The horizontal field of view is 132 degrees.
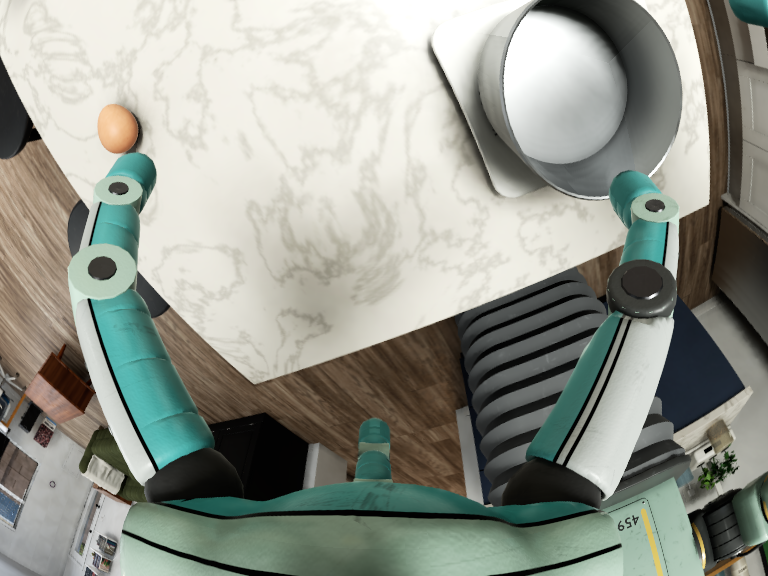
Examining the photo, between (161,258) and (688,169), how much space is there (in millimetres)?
653

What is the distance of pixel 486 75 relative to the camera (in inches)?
7.64

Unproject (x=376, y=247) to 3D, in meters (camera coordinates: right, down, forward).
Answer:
(-0.008, -0.042, 0.341)

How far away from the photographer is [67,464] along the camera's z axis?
11.018ft

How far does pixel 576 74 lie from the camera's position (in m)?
0.207

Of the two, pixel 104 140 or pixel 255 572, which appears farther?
pixel 104 140

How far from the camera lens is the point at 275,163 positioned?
28.5 cm

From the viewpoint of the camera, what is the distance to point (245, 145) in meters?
0.272

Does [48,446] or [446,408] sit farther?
[48,446]

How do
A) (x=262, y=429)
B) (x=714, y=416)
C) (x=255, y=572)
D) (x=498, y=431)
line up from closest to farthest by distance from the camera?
1. (x=255, y=572)
2. (x=498, y=431)
3. (x=714, y=416)
4. (x=262, y=429)

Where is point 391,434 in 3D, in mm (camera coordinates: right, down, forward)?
(57, 1112, 2361)

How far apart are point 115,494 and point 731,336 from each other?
6117 millimetres

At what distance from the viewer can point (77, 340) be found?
6.125 feet

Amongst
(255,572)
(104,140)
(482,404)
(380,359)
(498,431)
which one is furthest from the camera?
(380,359)

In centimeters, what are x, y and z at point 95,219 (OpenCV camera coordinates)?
(-7.5, -1.8, 6.2)

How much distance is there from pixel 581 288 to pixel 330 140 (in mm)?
540

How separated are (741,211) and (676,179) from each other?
1694 millimetres

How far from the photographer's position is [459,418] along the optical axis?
6.836 feet

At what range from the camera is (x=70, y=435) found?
11.561ft

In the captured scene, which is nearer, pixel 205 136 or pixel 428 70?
pixel 428 70

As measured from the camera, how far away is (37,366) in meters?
2.244

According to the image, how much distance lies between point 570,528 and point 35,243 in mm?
2683

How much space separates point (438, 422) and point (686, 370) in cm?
168.6
